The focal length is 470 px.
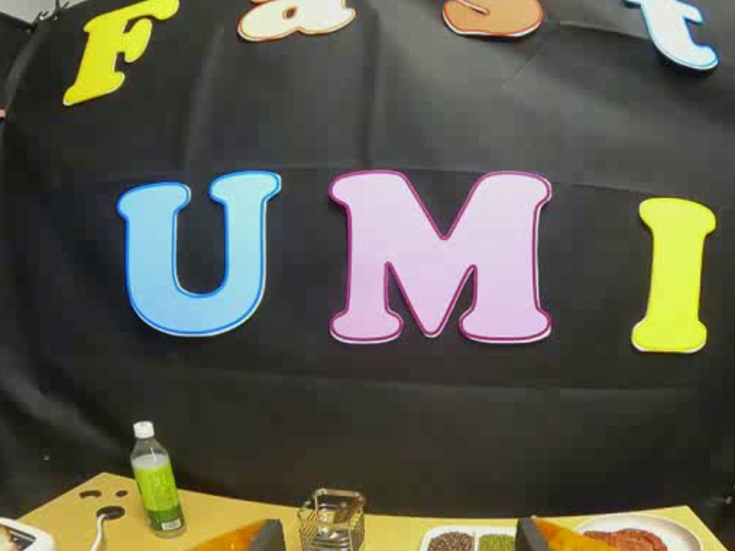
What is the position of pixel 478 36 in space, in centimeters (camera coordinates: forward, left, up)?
(75.9, -18.7, 51.6)

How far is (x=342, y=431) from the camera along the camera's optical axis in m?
0.759

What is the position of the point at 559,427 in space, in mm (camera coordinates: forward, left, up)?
(703, -318, -284)

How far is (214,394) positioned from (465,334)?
18.03 inches

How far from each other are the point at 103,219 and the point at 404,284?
0.622 metres

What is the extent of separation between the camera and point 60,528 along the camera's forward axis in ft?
1.860

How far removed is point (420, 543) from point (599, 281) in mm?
557

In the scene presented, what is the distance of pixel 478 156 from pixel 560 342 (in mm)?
371

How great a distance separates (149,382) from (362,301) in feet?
1.494

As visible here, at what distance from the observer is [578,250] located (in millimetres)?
714

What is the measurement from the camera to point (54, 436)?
863 mm

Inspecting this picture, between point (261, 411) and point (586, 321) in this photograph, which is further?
point (261, 411)

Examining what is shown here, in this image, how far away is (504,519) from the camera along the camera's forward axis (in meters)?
0.651

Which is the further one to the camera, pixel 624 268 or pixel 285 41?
pixel 285 41

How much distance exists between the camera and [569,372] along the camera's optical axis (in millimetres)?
706

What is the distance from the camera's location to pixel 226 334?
801 mm

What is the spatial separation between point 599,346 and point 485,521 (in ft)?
1.262

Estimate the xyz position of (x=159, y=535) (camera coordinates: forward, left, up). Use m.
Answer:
(0.589, 0.344, -0.451)

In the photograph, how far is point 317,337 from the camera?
2.535 feet

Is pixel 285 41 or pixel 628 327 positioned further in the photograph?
pixel 285 41

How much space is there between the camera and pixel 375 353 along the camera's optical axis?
755 millimetres
